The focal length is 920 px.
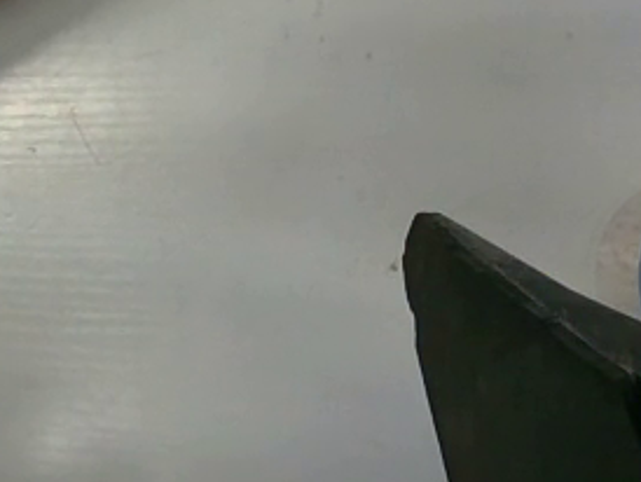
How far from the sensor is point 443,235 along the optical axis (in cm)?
13.5

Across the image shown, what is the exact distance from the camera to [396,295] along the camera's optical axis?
1.026 ft

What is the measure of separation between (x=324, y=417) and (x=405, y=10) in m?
0.137

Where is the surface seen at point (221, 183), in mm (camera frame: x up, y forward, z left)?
(19, 311, 34)

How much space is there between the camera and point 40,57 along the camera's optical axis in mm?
308

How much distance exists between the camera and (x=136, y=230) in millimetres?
311

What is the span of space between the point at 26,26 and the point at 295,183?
0.110m

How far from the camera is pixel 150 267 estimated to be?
31.2cm

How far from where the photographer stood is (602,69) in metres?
0.311

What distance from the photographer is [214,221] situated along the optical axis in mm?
311

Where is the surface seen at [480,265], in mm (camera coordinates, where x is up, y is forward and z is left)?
(-3, 121, -20)

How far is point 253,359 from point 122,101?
0.097 m

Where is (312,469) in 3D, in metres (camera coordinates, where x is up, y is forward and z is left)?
(-0.073, 0.314, 0.004)

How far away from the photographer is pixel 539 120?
0.311 meters

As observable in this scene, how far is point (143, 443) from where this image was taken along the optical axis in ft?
1.028

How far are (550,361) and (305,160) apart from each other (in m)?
0.218

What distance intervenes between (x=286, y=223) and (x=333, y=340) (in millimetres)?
41

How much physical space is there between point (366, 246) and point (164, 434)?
9.2 cm
